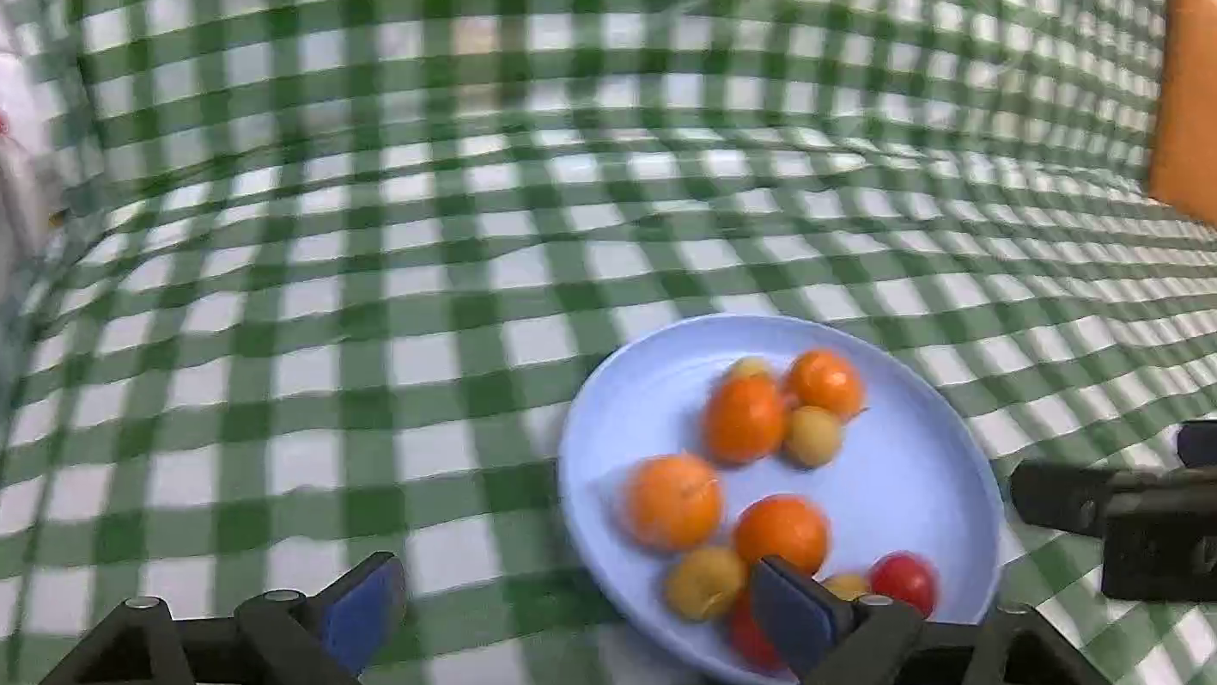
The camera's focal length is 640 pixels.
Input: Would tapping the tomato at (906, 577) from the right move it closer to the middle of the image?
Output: Yes
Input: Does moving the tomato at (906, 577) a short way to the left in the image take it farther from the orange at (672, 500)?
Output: No
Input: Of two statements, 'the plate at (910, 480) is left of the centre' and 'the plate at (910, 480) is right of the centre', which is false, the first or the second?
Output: The first
